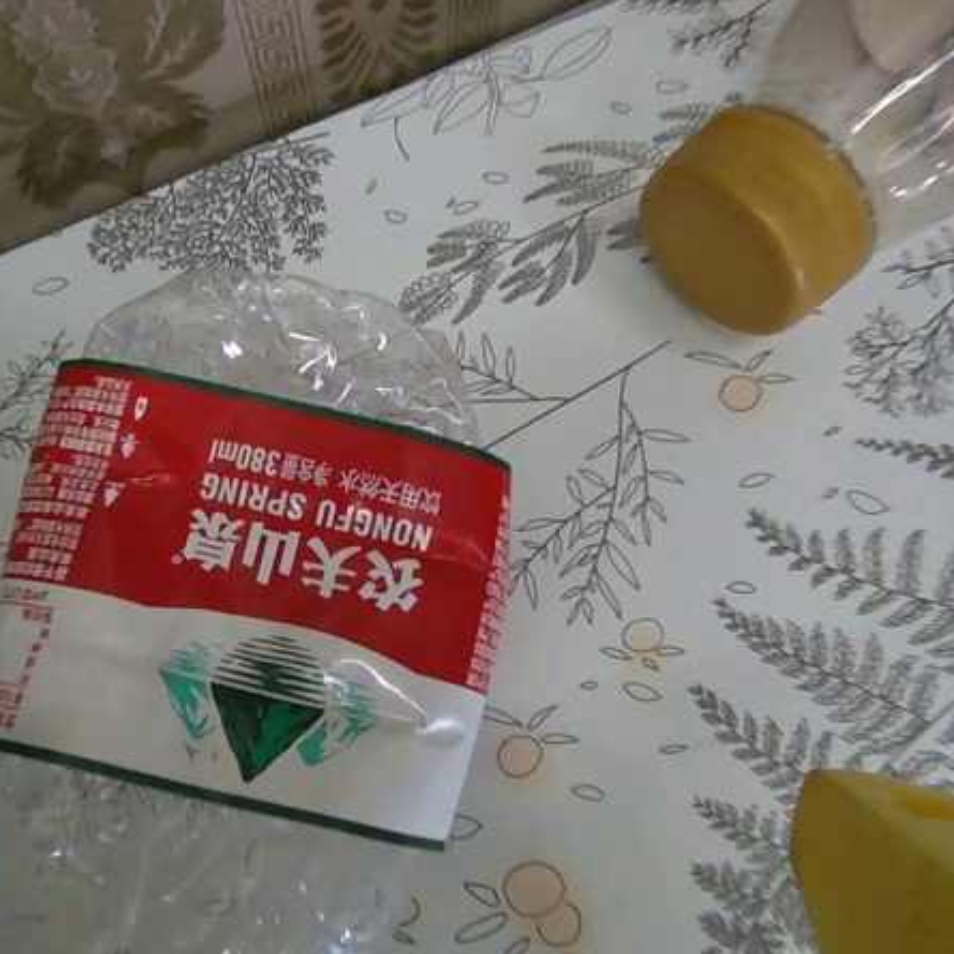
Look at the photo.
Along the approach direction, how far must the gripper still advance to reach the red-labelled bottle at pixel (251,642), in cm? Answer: Roughly 3.8 cm ahead of the tips.
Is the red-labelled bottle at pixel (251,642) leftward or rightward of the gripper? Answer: left
